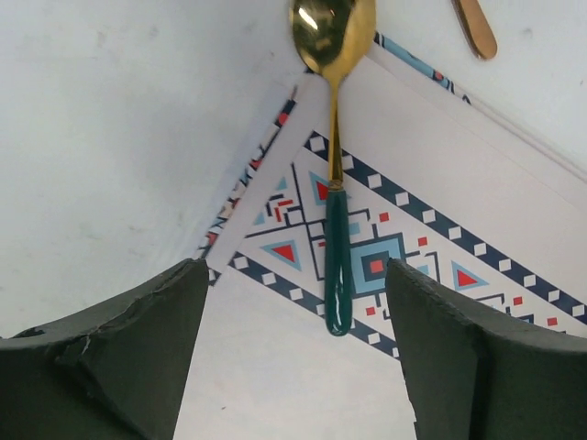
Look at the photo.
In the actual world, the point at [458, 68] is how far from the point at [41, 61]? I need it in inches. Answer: 8.3 in.
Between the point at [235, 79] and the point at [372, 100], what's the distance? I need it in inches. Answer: 2.8 in.
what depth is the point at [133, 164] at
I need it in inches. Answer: 7.5 in.
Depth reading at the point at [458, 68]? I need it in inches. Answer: 7.1 in.
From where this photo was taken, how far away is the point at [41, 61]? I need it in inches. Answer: 7.0 in.
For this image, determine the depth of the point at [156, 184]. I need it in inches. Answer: 7.7 in.
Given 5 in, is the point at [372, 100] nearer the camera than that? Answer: No.
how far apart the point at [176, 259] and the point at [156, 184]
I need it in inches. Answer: 1.7 in.
